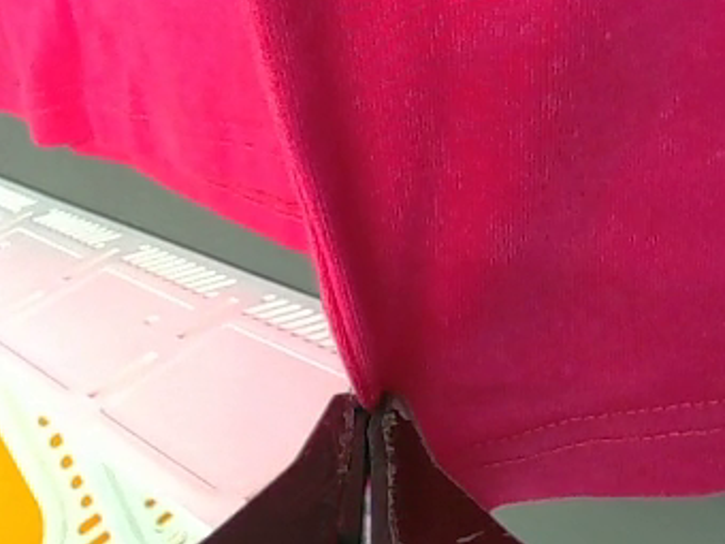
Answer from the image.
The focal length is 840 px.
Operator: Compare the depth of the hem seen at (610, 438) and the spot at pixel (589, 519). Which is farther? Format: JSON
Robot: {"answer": "spot at pixel (589, 519)"}
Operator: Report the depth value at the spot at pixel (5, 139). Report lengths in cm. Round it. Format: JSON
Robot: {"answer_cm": 42}
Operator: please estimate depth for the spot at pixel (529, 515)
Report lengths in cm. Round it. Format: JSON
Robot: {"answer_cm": 26}
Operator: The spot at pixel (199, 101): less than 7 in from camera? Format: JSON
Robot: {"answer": false}
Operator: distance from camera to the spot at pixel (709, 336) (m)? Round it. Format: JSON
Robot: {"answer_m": 0.16}
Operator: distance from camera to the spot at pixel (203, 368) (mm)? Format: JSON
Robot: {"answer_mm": 265}
